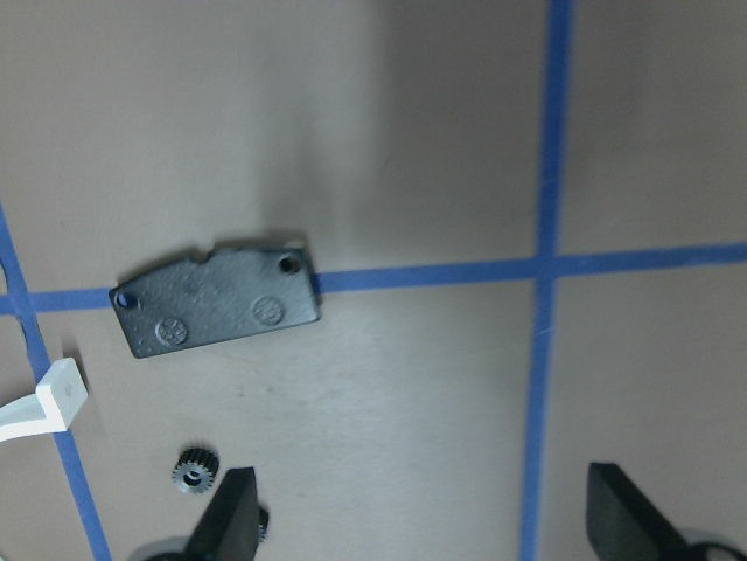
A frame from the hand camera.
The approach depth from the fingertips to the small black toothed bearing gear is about 0.106 m.
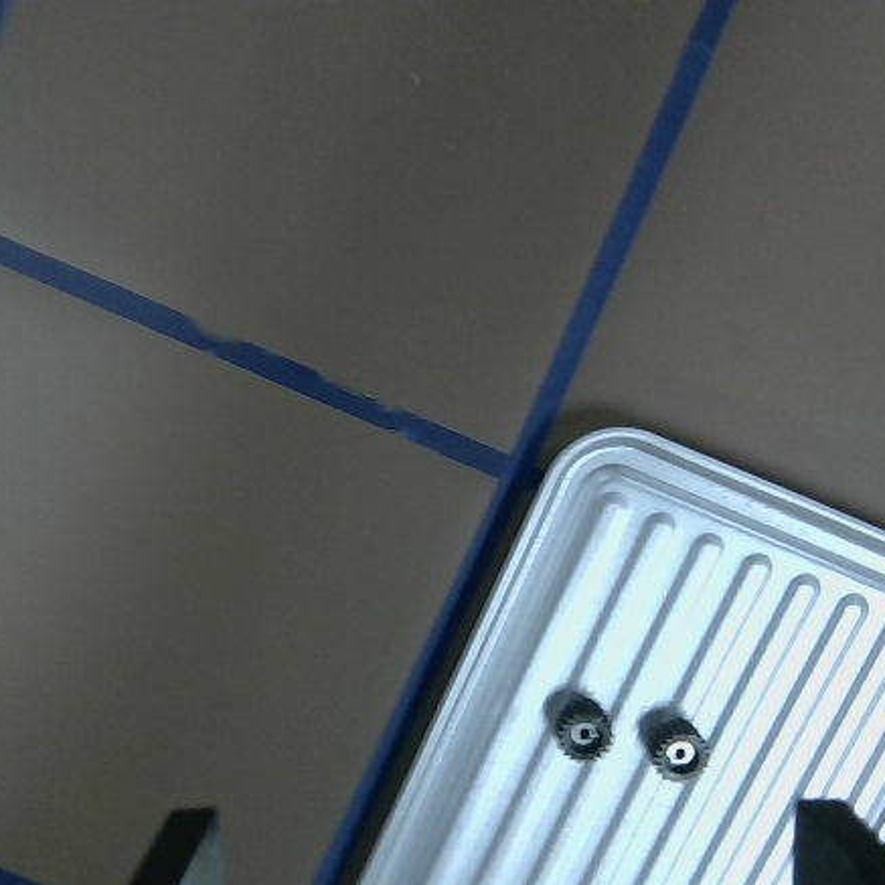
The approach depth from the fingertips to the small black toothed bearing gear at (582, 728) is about 0.196 m.
